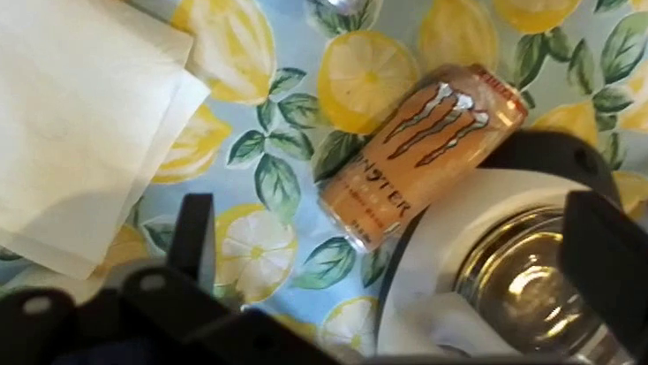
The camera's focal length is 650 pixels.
[INFO] depth at the spot at (552, 193) (centimeters): 48.9
[INFO] the spot at (584, 290) observed depth (centimeters): 15.7
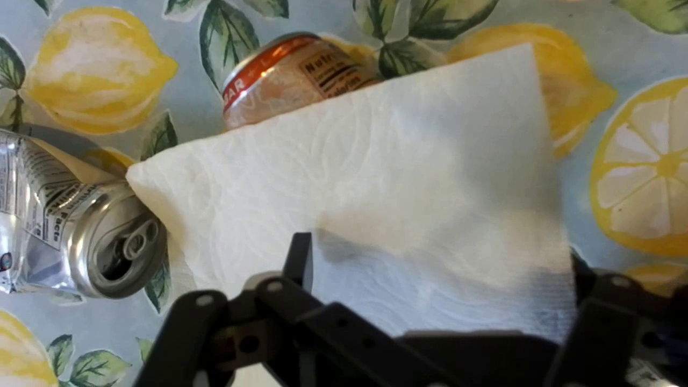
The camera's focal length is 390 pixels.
[INFO] depth at the spot at (643, 260) (centimeters): 18.5
[INFO] the spot at (413, 99) observed depth (centimeters): 13.0
